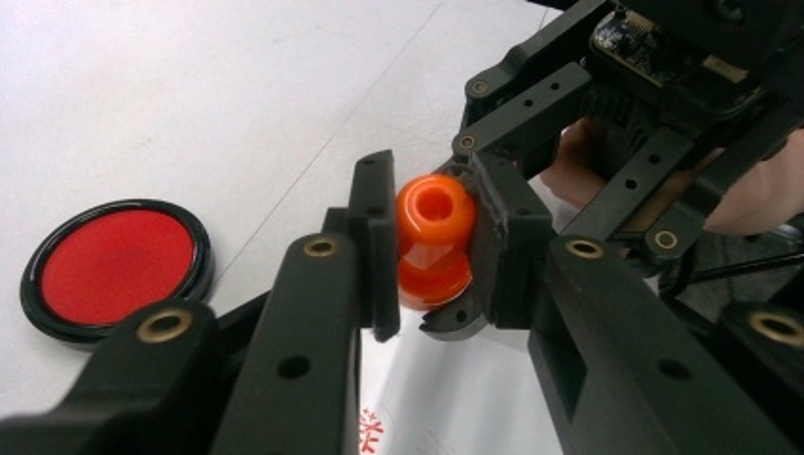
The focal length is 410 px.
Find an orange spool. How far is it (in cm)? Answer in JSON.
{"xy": [433, 201], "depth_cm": 10.4}
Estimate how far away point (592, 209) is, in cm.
11.4
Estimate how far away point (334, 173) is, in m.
0.232
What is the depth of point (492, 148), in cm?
13.4
